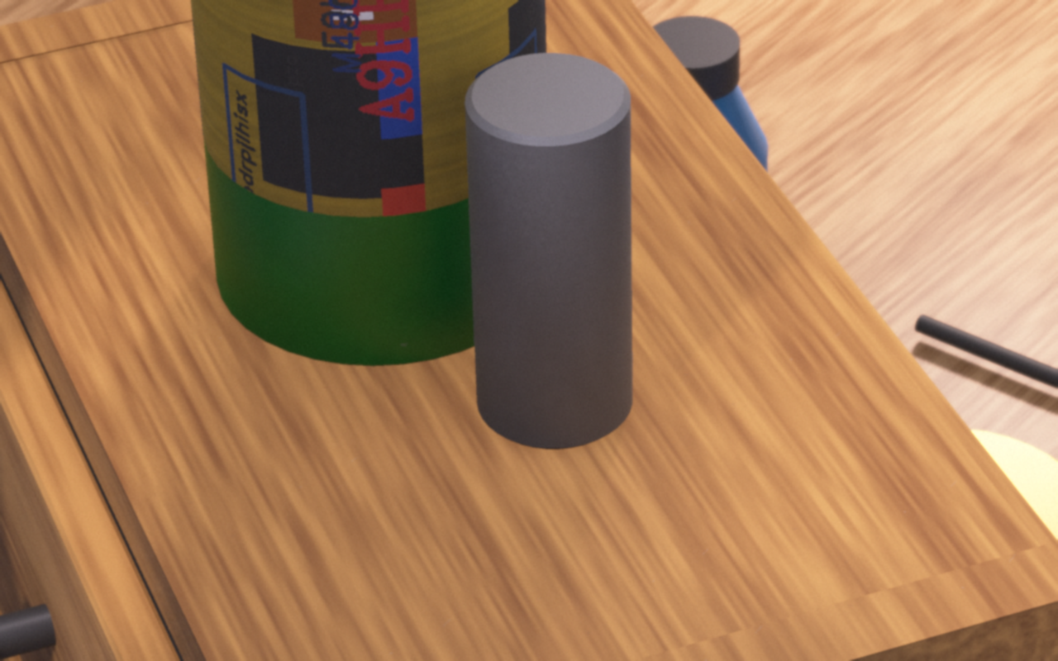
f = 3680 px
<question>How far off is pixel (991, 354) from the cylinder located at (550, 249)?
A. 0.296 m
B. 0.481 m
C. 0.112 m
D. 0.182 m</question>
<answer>B</answer>
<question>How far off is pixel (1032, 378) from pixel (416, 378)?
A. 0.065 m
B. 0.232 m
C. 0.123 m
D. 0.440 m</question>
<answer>D</answer>
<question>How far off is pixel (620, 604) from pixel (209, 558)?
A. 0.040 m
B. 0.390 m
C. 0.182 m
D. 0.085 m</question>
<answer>D</answer>
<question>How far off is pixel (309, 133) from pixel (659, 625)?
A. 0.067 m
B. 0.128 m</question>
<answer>B</answer>
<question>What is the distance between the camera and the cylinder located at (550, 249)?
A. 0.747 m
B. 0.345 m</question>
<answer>A</answer>
